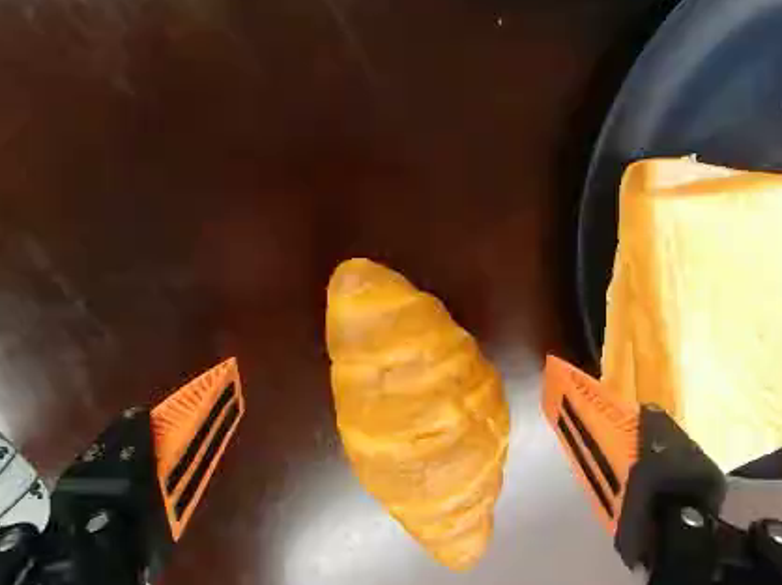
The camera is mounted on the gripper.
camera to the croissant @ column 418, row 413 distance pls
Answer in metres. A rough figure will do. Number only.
0.16
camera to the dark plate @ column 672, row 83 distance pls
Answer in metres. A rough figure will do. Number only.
0.18
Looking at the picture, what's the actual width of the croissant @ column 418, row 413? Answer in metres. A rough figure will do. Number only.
0.07
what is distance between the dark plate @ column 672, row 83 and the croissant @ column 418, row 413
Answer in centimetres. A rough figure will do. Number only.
16
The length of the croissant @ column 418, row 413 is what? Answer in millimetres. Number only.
120
